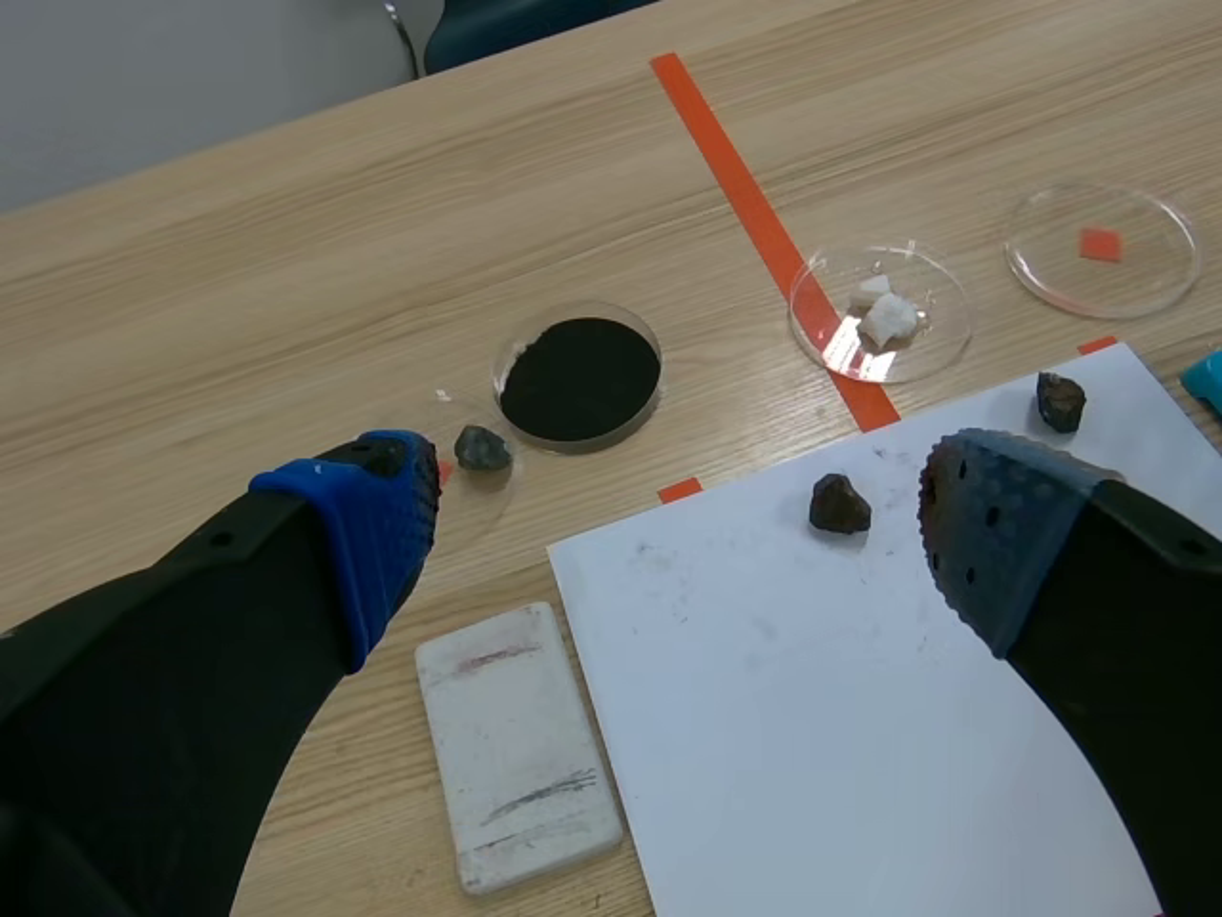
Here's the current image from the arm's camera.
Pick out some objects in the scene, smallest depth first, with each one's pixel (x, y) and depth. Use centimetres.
blue plastic object: [380, 528], 10.6 cm
white paper sheet: [795, 719], 29.9 cm
dark gray rock: [835, 507], 32.1 cm
dark gray rock: [1060, 402], 33.0 cm
dark gray rock: [478, 447], 35.7 cm
petri dish: [470, 505], 36.6 cm
white crystal: [890, 318], 37.0 cm
white crystal: [869, 291], 38.2 cm
petri dish: [602, 384], 38.4 cm
black powder: [581, 379], 38.9 cm
petri dish: [823, 323], 39.0 cm
petri dish: [1081, 249], 39.3 cm

